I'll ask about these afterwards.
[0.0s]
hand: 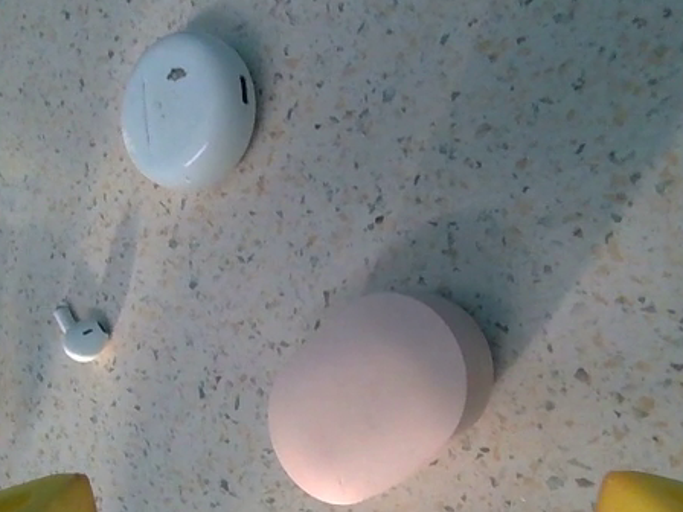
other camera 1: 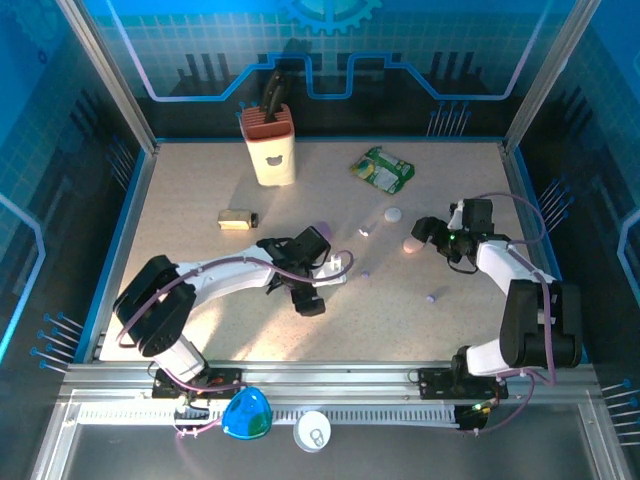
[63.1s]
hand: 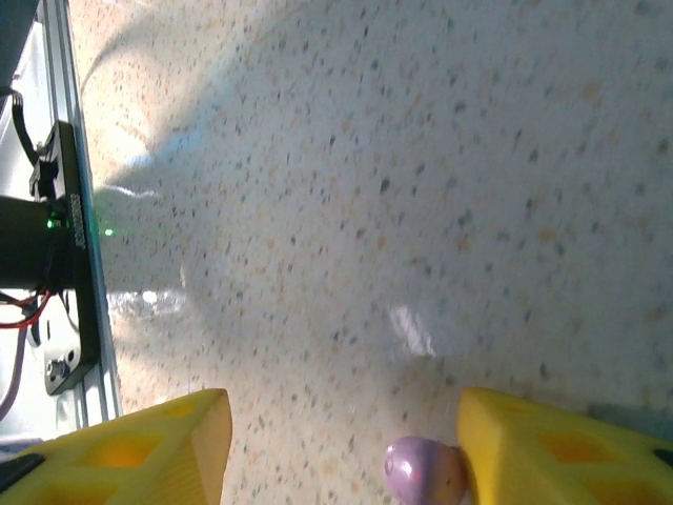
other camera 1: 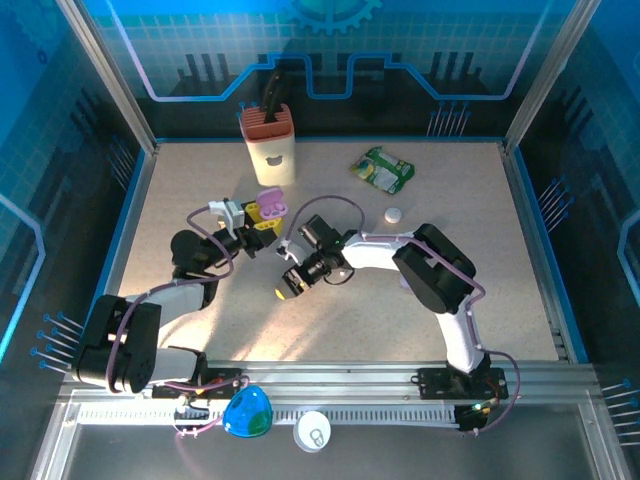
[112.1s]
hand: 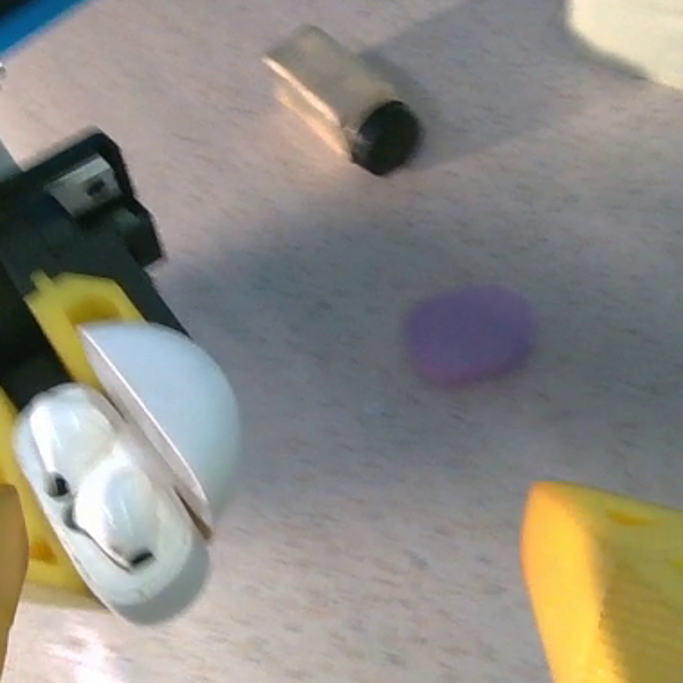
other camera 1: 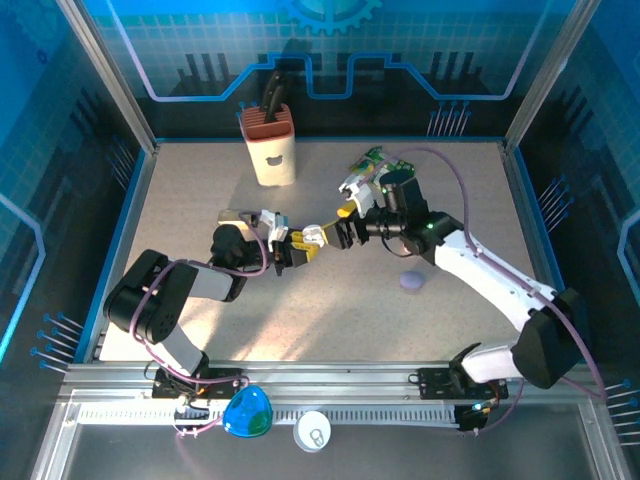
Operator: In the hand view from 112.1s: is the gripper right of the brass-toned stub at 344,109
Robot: No
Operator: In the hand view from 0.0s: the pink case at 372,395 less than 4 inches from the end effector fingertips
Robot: Yes
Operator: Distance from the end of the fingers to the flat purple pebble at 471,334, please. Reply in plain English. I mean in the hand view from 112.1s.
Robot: Estimated at 9.7 inches.
